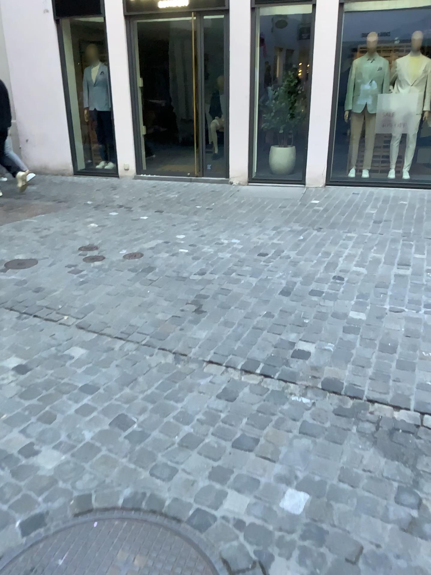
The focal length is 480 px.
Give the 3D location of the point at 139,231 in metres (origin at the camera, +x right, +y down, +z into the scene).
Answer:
(-0.74, -0.49, 4.69)

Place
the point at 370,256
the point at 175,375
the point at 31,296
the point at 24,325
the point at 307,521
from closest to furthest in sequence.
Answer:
the point at 307,521
the point at 175,375
the point at 24,325
the point at 31,296
the point at 370,256

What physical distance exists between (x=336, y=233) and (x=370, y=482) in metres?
3.26

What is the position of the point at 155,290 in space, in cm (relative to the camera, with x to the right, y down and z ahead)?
(-42, 6, 339)

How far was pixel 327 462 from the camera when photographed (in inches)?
70.9

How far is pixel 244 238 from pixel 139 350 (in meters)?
2.15

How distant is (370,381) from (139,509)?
4.17 feet

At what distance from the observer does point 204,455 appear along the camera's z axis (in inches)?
72.4

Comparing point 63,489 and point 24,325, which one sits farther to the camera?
point 24,325

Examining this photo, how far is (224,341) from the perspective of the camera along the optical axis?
108 inches

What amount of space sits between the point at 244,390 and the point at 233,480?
0.59 metres

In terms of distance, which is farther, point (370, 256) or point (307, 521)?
point (370, 256)

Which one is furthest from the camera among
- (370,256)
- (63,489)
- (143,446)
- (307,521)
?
(370,256)

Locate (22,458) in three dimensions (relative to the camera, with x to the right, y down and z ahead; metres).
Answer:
(-0.73, 0.67, 1.82)

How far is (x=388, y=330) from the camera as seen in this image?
280 centimetres

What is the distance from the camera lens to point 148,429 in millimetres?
1995

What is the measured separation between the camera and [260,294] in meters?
3.31

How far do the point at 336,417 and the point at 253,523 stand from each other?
0.68 meters

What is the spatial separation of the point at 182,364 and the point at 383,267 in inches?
80.1

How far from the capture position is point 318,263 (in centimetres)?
387

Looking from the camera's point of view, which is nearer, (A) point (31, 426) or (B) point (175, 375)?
(A) point (31, 426)

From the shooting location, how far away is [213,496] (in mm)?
1646

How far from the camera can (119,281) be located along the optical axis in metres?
3.55
